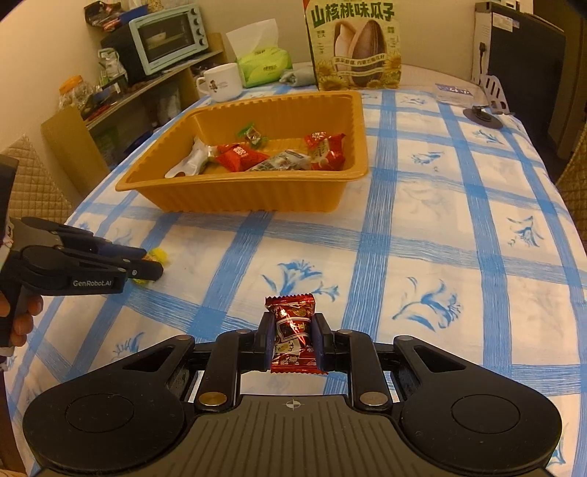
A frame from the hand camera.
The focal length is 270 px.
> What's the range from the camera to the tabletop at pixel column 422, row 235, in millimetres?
242 mm
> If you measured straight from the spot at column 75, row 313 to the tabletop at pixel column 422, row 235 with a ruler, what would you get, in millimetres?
387 mm
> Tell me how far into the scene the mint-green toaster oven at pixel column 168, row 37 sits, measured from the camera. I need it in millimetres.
891 mm
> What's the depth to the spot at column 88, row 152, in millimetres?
718 mm
